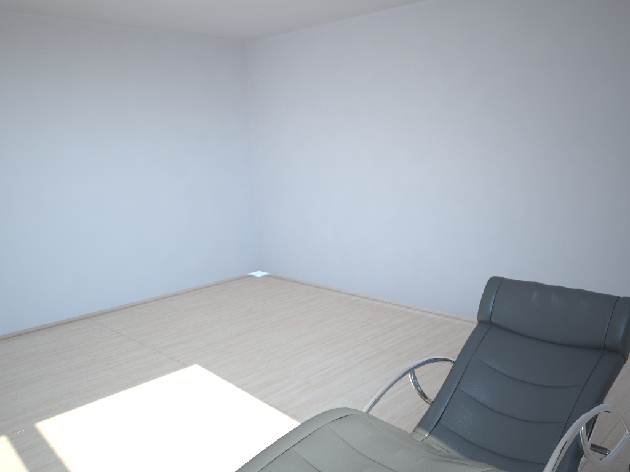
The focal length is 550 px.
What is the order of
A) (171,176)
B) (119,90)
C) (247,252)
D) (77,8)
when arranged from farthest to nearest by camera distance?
(247,252), (171,176), (119,90), (77,8)

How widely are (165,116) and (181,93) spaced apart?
342mm

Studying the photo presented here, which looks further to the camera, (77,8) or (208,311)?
(208,311)

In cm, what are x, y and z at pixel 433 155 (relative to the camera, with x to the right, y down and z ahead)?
(111, -76, 513)

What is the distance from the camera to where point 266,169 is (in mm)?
6819

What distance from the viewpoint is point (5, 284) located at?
16.5 feet

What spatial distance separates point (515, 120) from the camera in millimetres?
4536

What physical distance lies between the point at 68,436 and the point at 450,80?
4082mm

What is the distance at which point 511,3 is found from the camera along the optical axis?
4415 mm

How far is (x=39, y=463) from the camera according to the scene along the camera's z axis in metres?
3.05

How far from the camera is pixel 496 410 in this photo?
8.31 feet

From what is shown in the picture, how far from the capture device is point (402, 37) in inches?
203

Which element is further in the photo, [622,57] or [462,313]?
[462,313]

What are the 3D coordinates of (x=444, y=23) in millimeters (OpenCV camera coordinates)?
(1151, -1895, 4849)

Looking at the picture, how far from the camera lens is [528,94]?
4.43 m

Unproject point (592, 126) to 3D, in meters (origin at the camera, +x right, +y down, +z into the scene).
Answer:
(2.10, -0.83, 4.13)

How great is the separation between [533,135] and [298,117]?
2755 millimetres

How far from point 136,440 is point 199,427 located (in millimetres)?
375

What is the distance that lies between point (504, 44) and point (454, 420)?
128 inches

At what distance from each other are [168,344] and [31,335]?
4.66ft

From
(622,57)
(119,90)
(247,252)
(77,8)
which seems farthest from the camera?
(247,252)

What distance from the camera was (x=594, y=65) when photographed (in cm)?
406

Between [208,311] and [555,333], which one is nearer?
[555,333]
